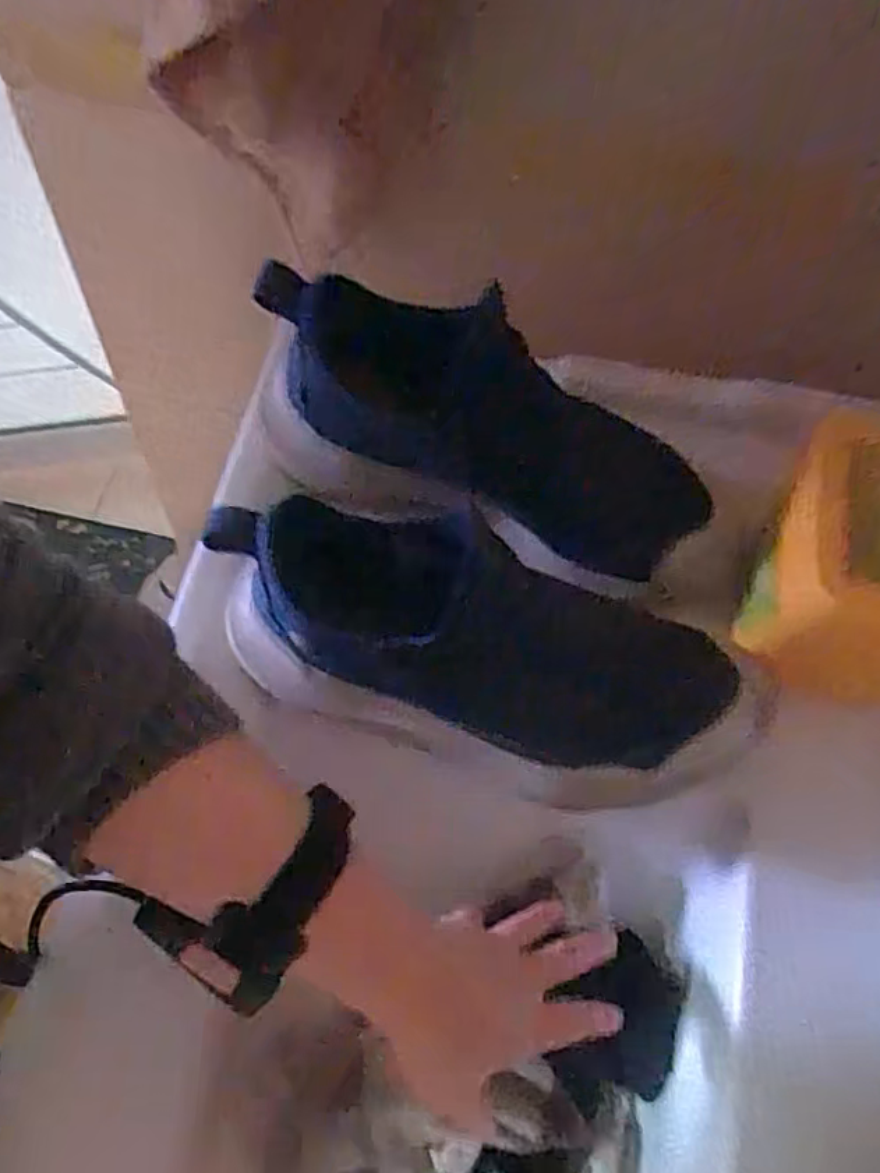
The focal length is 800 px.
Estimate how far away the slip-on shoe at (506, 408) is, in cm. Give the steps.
Opposite edges: (254, 289), (713, 512)
Physical size across the view ≈ 29.5 cm
Apparent size = √((713 - 254)² + (512 - 289)²) = 510 px
Distance from the camera = focal length × physical size / apparent size = 800 × 29.5 / 510 = 46.3 cm
